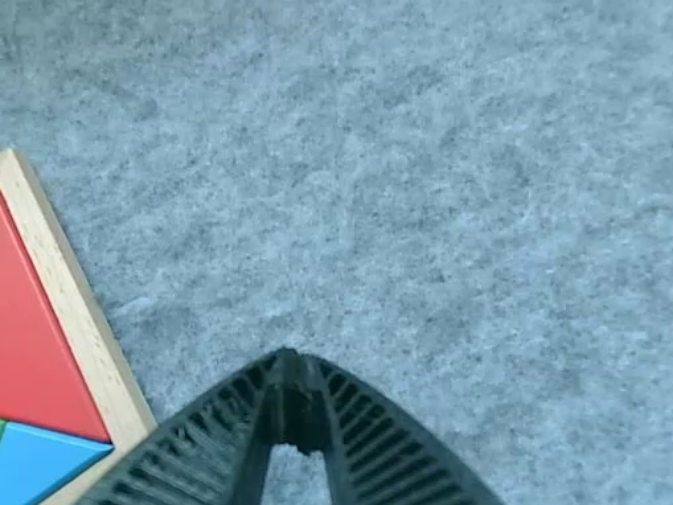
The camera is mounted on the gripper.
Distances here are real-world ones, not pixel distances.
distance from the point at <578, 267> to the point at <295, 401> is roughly 3in
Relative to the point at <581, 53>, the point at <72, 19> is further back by 2in.
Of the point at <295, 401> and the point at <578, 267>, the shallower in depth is the point at <295, 401>.
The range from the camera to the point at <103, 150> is 8in.
